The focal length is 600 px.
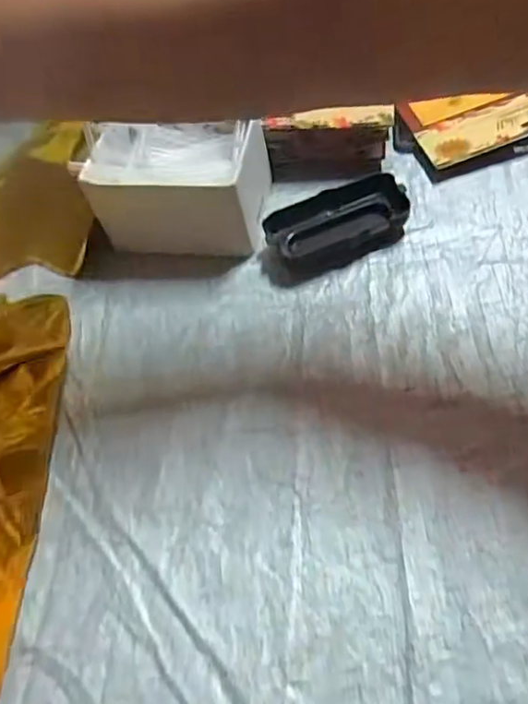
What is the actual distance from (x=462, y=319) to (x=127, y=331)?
0.777 feet

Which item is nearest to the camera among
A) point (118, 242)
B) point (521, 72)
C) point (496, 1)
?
point (496, 1)

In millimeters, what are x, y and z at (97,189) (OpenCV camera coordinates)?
(-117, -116, 425)

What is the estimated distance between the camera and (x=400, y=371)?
0.397 meters

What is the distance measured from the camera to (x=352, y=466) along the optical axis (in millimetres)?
374

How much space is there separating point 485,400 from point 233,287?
19.7cm

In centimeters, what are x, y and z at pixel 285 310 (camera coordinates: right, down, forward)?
(1.6, -3.2, 43.6)

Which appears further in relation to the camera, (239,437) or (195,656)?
(239,437)

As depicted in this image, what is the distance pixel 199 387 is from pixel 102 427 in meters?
0.067

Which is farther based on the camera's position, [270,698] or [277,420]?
[277,420]

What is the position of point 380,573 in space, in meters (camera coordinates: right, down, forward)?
(0.064, 0.114, 0.344)

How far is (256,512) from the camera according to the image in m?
0.375

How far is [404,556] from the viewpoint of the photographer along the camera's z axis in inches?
13.57

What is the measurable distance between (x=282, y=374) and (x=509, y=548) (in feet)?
0.556

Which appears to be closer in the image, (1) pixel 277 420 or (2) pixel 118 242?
(1) pixel 277 420

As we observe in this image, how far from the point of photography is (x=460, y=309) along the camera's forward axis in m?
0.408

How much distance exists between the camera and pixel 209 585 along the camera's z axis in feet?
1.190

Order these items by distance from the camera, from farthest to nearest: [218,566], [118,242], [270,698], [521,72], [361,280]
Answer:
[118,242], [361,280], [218,566], [270,698], [521,72]

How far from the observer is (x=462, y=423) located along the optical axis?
373 millimetres

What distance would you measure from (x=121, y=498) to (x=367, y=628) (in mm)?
161

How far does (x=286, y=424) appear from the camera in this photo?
1.307 feet

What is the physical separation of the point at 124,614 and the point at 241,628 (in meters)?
0.064

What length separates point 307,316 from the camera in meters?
0.430
